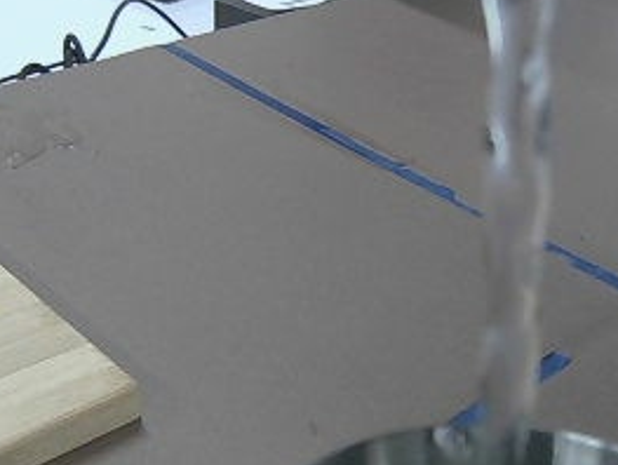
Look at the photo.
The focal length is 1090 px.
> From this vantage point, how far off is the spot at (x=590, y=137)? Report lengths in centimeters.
68.2 centimeters.
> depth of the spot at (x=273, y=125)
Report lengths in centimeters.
Maybe 67.4 centimeters.
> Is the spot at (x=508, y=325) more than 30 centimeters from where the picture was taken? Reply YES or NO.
NO
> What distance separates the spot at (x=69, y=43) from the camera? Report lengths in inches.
32.3 inches, roughly.
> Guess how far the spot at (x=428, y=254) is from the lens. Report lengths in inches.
Around 21.8 inches.
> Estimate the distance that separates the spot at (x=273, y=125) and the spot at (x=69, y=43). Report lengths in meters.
Somewhere around 0.224 meters.
